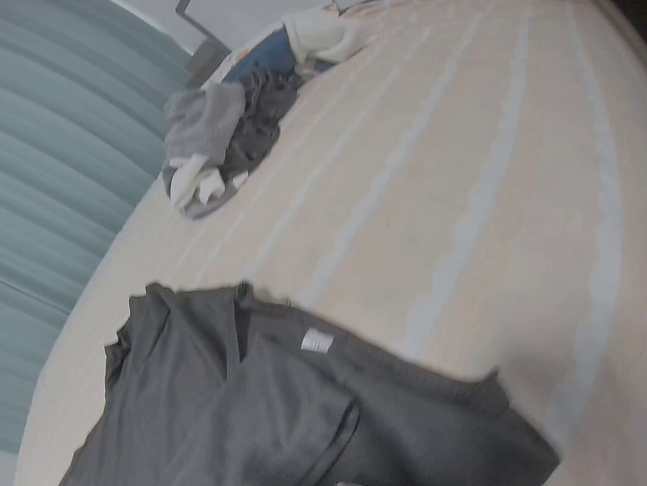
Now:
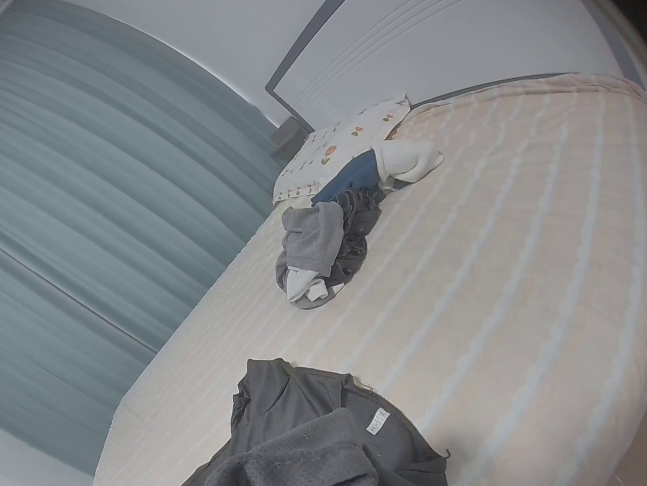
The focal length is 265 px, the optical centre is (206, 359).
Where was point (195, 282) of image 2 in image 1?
[106, 231]
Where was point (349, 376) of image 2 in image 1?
[246, 287]
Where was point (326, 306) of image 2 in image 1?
[225, 207]
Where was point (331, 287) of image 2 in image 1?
[230, 181]
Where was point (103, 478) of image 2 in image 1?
[22, 463]
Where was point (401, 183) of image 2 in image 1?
[324, 64]
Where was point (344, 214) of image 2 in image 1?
[246, 93]
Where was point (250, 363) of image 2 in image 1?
[132, 301]
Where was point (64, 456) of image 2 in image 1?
[1, 445]
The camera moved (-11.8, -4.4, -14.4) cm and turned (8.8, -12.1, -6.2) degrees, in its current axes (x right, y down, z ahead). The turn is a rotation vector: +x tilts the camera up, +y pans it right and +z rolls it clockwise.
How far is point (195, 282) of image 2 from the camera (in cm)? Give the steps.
Same point in image 1: (106, 231)
Lens distortion: too large to triangulate
Depth by eye ~ 174.1 cm
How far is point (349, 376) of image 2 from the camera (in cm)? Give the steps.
Same point in image 1: (246, 287)
Lens distortion: too large to triangulate
Depth by eye ~ 33.9 cm
